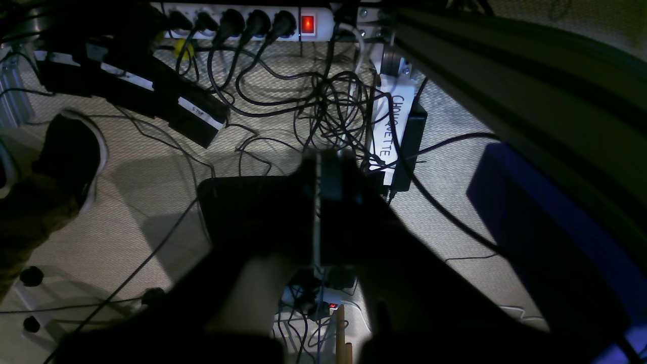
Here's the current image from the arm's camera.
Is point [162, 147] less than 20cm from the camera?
no

